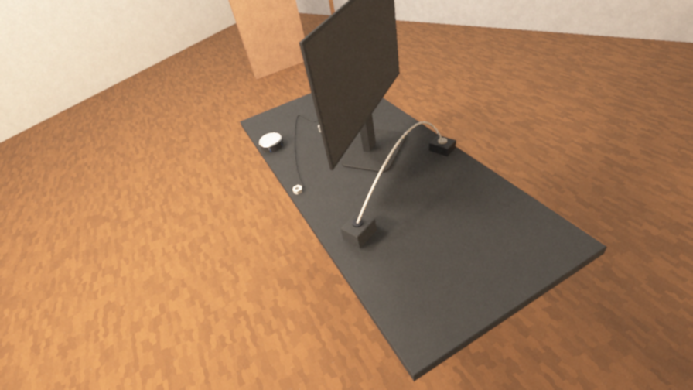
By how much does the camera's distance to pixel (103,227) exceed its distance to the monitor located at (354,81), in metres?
Roughly 1.15 m.
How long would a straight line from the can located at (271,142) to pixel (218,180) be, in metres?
Roughly 1.12 m.
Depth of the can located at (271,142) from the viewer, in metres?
Roughly 1.37 m.
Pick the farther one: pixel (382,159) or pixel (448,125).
Pixel (448,125).
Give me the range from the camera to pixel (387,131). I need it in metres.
Roughly 1.34 m.
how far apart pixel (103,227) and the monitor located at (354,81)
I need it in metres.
Roughly 1.90 m.
